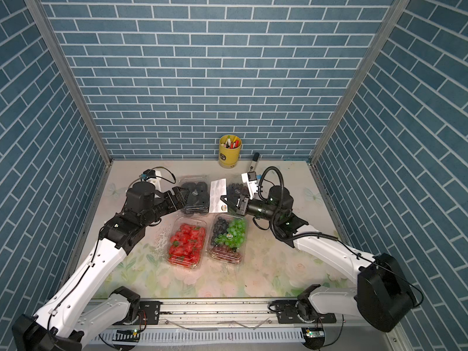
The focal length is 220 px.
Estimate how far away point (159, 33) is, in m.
0.786
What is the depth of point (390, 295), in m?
0.443
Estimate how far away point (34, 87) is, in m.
0.731
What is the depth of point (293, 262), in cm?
87.4
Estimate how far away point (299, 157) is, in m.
1.270
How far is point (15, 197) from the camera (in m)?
0.644
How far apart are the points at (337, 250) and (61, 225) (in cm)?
95.6
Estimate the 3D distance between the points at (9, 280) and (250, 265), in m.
0.793
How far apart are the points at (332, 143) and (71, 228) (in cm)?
130.5
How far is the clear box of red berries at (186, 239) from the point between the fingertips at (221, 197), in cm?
25.0
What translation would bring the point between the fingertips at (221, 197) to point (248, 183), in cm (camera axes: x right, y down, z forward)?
8.5, -5.0, -4.7
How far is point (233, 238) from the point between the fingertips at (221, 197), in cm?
20.3
